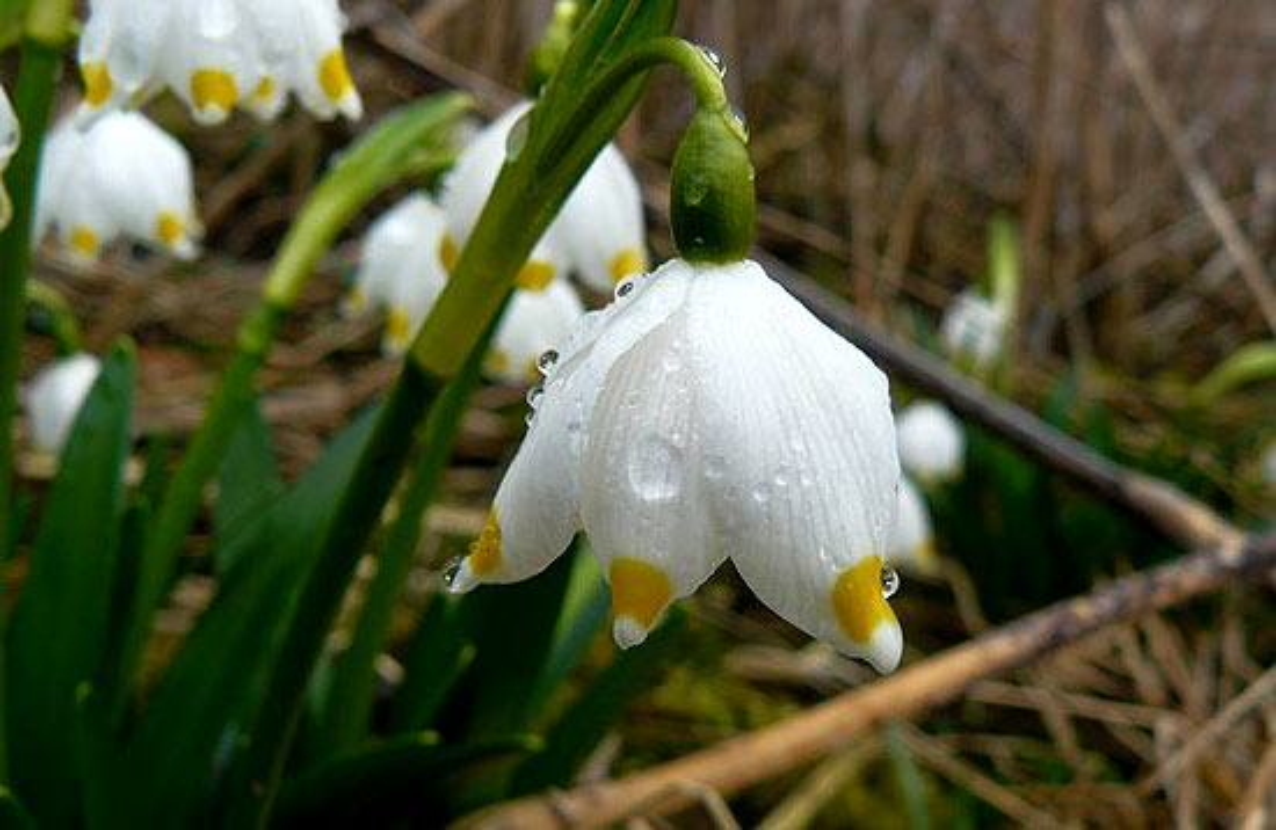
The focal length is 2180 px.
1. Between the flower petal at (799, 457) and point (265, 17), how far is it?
2.2 inches
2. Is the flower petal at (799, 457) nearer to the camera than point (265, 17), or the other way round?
The flower petal at (799, 457)
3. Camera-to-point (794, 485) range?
4.4 inches
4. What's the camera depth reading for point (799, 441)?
4.5 inches
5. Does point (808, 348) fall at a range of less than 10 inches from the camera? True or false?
True
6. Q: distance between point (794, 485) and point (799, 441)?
0.1 inches
